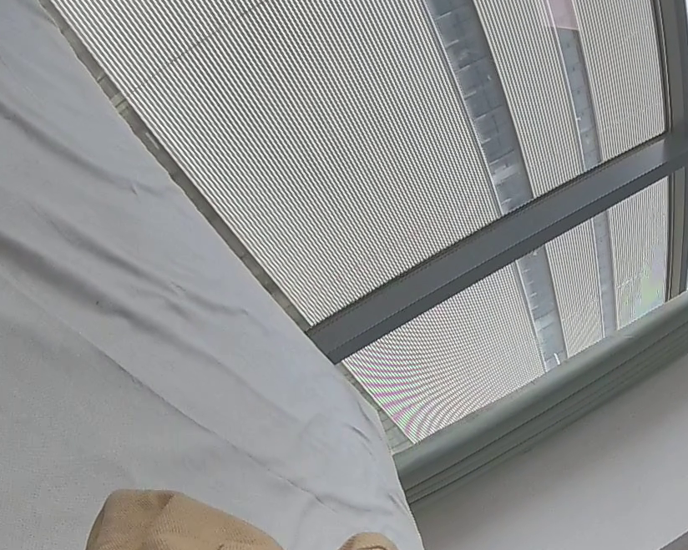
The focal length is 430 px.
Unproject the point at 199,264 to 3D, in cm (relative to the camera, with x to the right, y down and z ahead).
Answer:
(-30.5, -2.8, 91.3)

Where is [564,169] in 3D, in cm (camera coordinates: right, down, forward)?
(80.1, -41.8, 148.6)

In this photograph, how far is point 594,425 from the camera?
1873mm

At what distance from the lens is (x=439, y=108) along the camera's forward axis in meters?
1.28

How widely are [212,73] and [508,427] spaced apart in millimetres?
1772

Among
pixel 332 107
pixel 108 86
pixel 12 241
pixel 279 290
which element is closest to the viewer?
pixel 12 241

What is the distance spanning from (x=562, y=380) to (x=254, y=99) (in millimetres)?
1631

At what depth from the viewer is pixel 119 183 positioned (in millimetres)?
758

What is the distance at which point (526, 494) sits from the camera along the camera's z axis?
1.78 metres

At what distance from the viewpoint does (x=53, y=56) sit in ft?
2.43

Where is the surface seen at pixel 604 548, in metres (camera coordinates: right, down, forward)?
(1.140, 1.175, 1.439)

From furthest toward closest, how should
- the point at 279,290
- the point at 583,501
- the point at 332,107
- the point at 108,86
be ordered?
1. the point at 583,501
2. the point at 279,290
3. the point at 332,107
4. the point at 108,86

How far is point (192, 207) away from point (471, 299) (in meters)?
1.01

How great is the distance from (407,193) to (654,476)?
1.70 m

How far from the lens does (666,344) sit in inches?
70.67

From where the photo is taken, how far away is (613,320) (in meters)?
1.82

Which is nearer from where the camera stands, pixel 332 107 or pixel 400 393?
pixel 332 107

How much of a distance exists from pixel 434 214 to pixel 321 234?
390mm

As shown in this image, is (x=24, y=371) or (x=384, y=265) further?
(x=384, y=265)

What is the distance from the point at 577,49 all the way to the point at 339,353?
131.0cm

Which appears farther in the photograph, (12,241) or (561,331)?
(561,331)

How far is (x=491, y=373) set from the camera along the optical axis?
1793 millimetres

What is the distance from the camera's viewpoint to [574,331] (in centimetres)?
179.0
